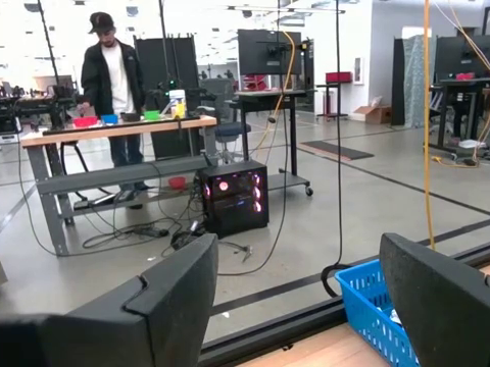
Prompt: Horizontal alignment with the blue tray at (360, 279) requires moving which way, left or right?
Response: right

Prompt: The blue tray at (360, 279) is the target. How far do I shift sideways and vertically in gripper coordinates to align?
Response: right by 8.5 centimeters, down by 15.0 centimeters

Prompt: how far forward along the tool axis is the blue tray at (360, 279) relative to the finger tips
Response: 18.9 centimeters

